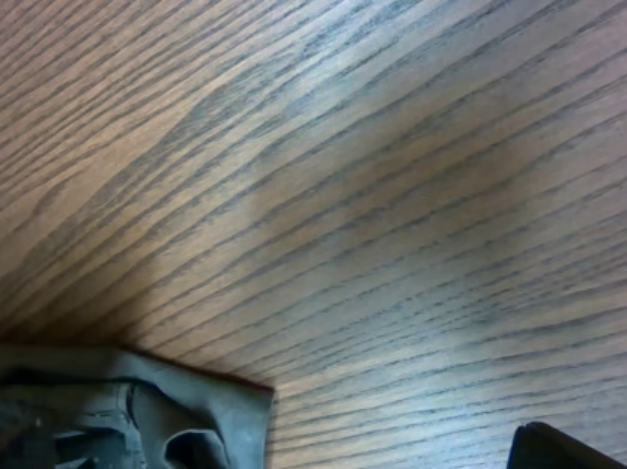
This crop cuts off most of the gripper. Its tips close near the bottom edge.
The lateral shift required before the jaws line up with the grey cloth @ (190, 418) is four centimetres to the left.
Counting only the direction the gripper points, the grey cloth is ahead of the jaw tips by ten centimetres.
